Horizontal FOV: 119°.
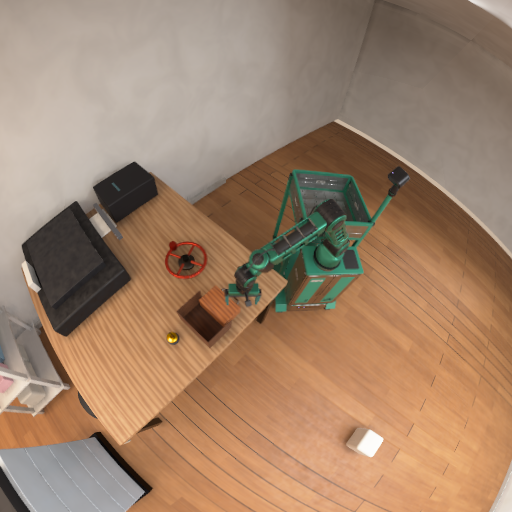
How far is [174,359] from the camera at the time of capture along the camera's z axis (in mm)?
1111

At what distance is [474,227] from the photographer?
3.206 metres

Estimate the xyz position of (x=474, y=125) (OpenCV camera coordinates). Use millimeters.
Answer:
(3626, -2165, 2531)

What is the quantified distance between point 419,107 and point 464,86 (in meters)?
0.975

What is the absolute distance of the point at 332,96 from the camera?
355.2cm

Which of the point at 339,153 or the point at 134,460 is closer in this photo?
the point at 134,460

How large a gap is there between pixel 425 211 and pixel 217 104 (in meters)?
3.276

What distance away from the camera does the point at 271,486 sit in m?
1.298

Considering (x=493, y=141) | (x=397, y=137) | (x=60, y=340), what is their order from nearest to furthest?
1. (x=60, y=340)
2. (x=493, y=141)
3. (x=397, y=137)

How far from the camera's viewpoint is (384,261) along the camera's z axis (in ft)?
8.306

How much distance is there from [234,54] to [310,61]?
1.408 metres

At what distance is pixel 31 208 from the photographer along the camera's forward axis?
1170mm

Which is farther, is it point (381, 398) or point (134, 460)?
point (381, 398)

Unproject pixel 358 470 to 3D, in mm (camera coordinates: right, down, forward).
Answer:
(852, 1782, 1374)

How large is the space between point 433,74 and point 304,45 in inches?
94.56

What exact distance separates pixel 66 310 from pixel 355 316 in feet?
7.432

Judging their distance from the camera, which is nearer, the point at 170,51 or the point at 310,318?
the point at 170,51

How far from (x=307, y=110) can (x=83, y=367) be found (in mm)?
4016

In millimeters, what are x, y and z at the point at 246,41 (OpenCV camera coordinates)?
(-85, -1922, 1624)

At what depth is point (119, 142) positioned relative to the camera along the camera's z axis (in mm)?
1492

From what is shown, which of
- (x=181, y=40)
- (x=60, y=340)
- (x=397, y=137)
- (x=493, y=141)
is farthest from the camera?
(x=397, y=137)

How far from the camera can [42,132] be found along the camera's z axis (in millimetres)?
953

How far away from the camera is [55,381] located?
1321mm
